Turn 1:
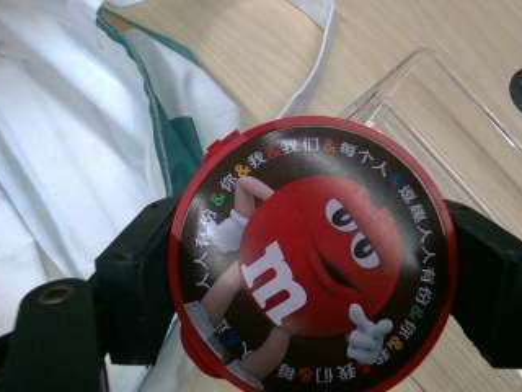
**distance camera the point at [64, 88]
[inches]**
11.7in

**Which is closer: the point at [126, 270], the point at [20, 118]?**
the point at [126, 270]

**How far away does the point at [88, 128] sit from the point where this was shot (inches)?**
11.5in

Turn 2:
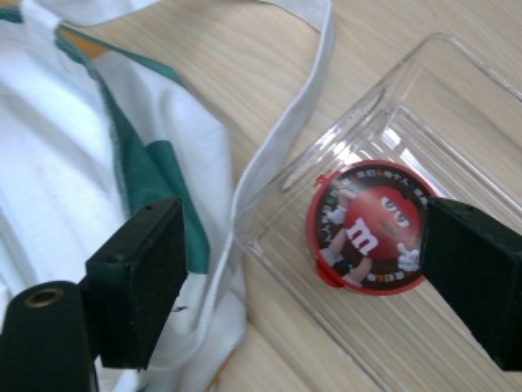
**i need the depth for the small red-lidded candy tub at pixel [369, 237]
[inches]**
6.3in

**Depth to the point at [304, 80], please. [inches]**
10.7in

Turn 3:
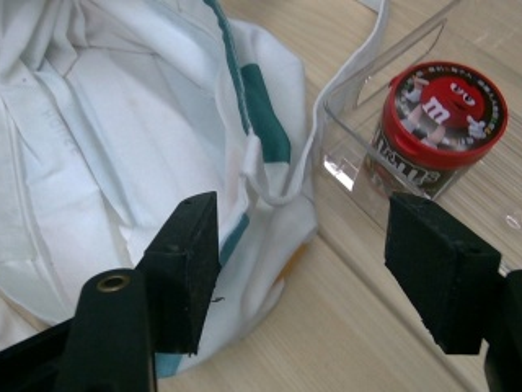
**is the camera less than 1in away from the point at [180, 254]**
no

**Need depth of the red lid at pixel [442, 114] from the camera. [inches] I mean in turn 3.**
7.4in

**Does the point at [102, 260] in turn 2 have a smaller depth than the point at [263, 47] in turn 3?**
yes

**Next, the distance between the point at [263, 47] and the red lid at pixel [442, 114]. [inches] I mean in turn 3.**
5.7in

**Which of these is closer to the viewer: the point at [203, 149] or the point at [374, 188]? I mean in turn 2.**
the point at [374, 188]

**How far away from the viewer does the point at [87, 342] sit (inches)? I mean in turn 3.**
2.1in

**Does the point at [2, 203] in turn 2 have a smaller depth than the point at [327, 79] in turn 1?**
yes

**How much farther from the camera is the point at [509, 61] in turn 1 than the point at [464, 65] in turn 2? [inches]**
2.0in

